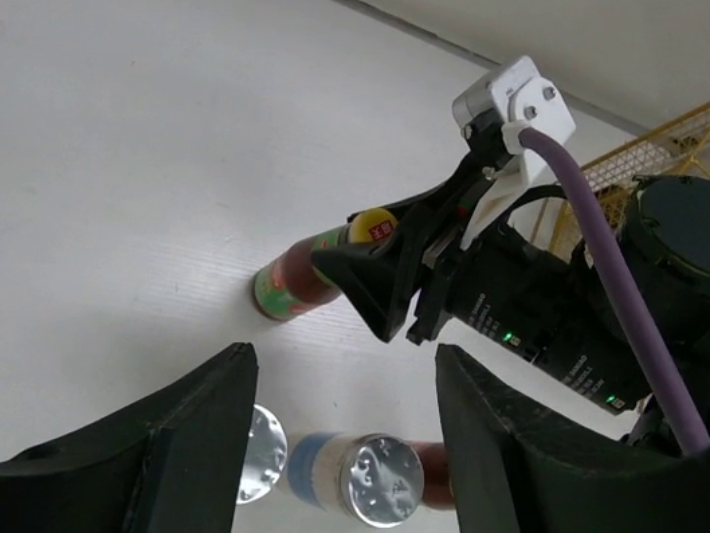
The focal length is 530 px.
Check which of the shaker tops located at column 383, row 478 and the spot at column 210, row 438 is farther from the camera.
the shaker tops located at column 383, row 478
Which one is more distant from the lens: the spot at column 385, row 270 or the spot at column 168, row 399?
the spot at column 385, row 270
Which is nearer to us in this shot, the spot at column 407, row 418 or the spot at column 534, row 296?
the spot at column 534, row 296
